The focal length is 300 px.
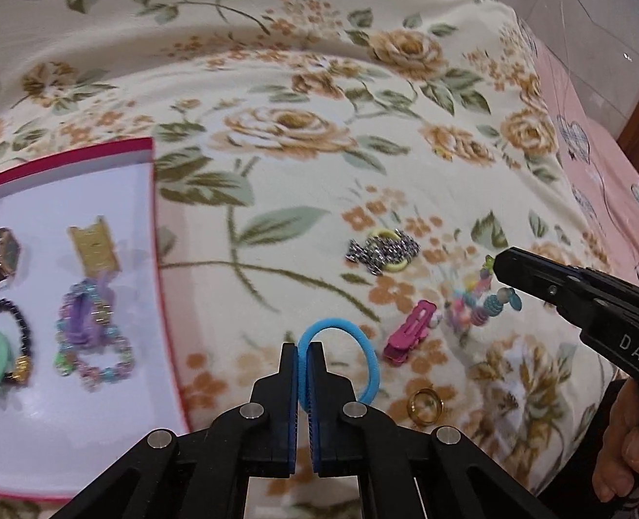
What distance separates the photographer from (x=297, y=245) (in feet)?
0.74

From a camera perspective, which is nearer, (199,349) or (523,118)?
(199,349)

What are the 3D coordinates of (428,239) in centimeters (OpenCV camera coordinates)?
(10.1, -1.9, 26.2)

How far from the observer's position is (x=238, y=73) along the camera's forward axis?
0.38 meters

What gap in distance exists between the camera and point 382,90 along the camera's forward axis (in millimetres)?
465

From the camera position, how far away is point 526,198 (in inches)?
14.91

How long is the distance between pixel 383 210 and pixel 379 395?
0.17 metres

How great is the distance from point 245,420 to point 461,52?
76.3 centimetres

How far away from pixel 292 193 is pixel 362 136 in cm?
15.0

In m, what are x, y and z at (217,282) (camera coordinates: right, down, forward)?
(-0.068, 0.015, 0.194)

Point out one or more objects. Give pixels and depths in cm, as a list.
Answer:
- floral bed (297, 162): 28.6 cm
- pink clip (411, 332): 18.7 cm

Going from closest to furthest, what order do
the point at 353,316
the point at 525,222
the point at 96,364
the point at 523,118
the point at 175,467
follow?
the point at 175,467 < the point at 96,364 < the point at 353,316 < the point at 525,222 < the point at 523,118

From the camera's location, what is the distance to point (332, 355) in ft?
0.57

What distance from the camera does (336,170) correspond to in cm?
29.1

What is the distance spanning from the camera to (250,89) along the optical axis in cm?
37.1

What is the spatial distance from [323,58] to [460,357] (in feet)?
1.73

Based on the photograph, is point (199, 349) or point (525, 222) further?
point (525, 222)

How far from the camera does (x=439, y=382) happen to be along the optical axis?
0.559 ft
